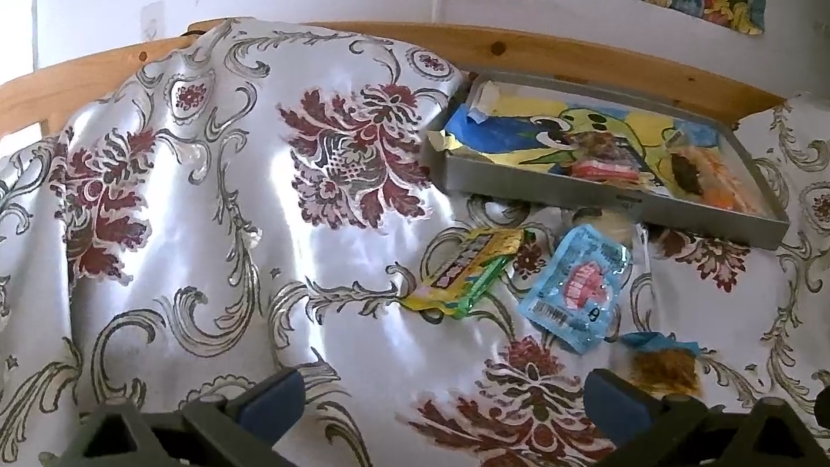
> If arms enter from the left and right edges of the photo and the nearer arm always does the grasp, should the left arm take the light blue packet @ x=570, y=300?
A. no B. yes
A.
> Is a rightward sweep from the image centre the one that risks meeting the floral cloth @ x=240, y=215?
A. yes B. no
B.
